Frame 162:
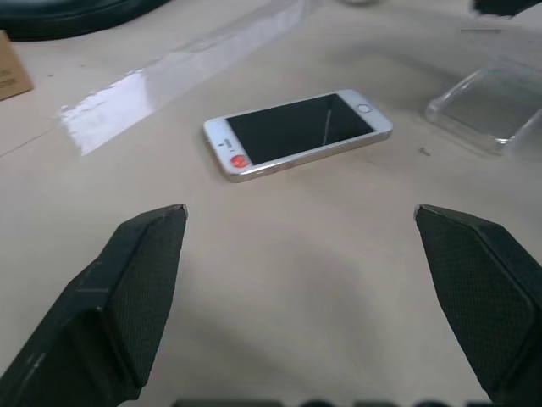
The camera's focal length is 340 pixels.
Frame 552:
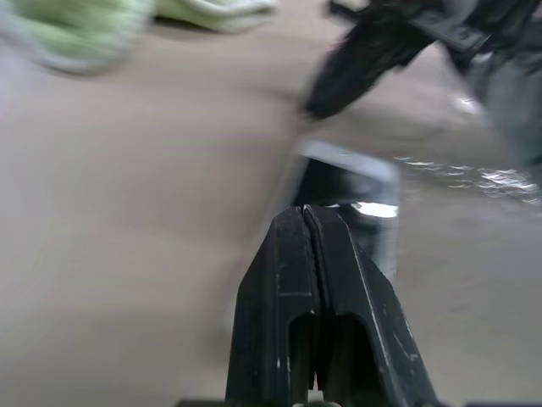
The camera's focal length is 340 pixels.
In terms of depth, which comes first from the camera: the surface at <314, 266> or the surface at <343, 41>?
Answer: surface at <314, 266>
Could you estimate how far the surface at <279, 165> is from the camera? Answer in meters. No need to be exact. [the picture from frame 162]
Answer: 0.19
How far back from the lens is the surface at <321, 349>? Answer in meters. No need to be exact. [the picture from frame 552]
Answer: 0.06
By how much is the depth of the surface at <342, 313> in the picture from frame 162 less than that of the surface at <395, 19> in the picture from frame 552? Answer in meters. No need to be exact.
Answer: 0.05
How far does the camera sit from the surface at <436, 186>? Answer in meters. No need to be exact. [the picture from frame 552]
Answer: 0.20
